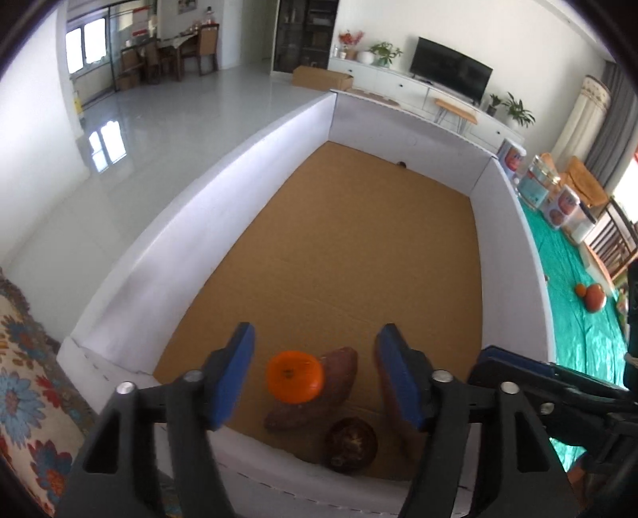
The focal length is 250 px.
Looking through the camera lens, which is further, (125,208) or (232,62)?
(232,62)

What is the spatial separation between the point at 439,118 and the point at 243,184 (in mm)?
2705

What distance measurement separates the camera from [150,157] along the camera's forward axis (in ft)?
4.646

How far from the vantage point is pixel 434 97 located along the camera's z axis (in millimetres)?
1942

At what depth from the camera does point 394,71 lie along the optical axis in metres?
1.981

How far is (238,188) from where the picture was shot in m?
0.206

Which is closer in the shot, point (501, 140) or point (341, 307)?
point (341, 307)

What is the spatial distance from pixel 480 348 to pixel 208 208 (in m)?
0.292

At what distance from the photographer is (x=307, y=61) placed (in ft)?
7.461

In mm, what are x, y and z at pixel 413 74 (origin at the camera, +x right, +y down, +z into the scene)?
(1071, -2072, 1954)

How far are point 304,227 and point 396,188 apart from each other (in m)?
0.167

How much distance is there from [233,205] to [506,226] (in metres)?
0.310

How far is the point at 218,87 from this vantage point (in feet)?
7.628

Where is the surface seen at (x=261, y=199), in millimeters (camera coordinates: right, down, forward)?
(-60, -71, 264)

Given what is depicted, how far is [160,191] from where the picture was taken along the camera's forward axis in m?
1.224

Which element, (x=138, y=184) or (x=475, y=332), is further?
(x=138, y=184)

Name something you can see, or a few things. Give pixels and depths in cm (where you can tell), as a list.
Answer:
- green cloth (577, 318)
- sweet potato (335, 368)
- white-walled box (223, 159)
- orange persimmon (294, 377): 12.9 cm
- dark round fruit (351, 444): 13.2 cm

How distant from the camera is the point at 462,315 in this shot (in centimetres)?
23.0
